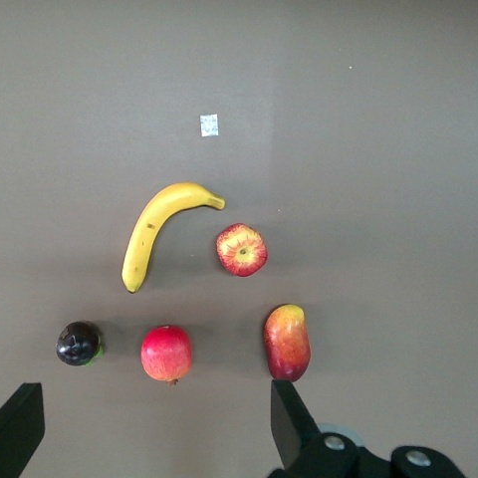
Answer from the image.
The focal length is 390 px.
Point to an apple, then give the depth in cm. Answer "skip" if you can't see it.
(242, 250), 52.4 centimetres
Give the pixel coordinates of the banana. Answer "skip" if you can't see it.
(144, 233)
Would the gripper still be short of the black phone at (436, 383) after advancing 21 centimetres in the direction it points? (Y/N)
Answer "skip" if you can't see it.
skip
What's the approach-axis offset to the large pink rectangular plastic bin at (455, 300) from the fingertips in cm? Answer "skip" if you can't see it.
skip
